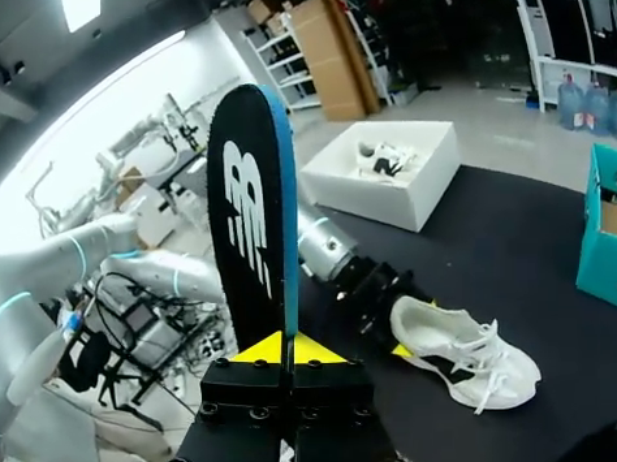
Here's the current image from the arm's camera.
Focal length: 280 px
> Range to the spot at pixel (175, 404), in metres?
1.42 metres.
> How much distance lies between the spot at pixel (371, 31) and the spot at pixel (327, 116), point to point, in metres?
1.42 metres.
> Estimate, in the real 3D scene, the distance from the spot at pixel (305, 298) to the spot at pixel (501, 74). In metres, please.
3.99 metres.
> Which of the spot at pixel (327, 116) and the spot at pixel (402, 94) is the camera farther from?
The spot at pixel (327, 116).
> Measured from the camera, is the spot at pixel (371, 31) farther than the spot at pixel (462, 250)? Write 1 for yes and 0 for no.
1
